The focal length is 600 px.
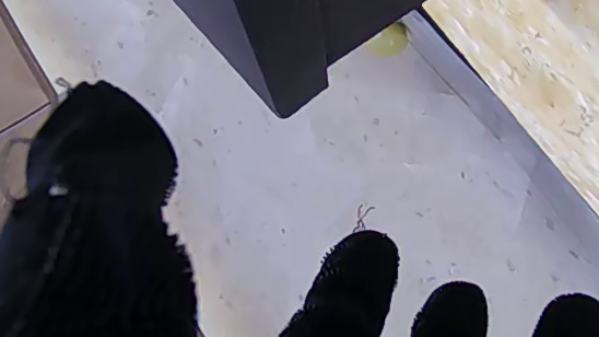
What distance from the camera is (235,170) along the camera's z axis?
537 millimetres

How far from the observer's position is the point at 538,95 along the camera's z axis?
414mm

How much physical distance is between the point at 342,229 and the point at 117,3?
13.05 inches

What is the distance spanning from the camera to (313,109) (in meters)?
0.556

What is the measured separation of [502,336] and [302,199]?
0.659 feet

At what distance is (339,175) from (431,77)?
0.130m

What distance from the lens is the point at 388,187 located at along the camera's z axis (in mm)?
524

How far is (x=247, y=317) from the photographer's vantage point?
0.490 metres

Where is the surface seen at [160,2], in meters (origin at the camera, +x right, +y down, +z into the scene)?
(-0.139, -0.169, 0.621)

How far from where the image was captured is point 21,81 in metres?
0.590

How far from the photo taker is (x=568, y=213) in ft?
1.653

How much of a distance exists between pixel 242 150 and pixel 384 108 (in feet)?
0.445

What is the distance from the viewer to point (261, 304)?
0.493m

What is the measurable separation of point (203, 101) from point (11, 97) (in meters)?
0.180

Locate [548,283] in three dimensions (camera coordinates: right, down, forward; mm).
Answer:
(210, 97, 486)

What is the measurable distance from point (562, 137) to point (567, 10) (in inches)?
5.18

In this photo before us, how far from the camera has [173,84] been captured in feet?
1.889

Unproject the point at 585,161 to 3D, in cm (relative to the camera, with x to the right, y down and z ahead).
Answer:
(20.6, -0.5, 41.2)
